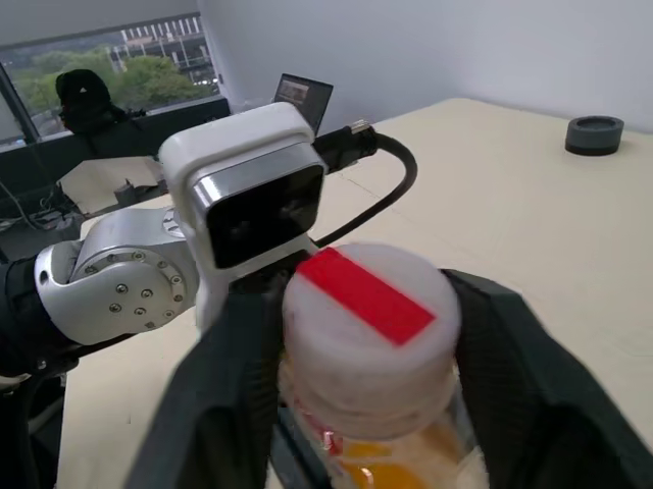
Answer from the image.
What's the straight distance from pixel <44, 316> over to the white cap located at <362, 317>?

19.2 centimetres.

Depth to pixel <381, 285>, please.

9.0 centimetres.

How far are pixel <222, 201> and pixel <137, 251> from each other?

10.5 centimetres.

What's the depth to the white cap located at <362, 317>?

8.5 centimetres.

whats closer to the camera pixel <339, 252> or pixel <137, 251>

Pixel <339, 252>.

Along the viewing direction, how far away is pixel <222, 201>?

11.7 centimetres.

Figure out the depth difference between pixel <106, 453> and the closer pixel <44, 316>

7.8 centimetres.

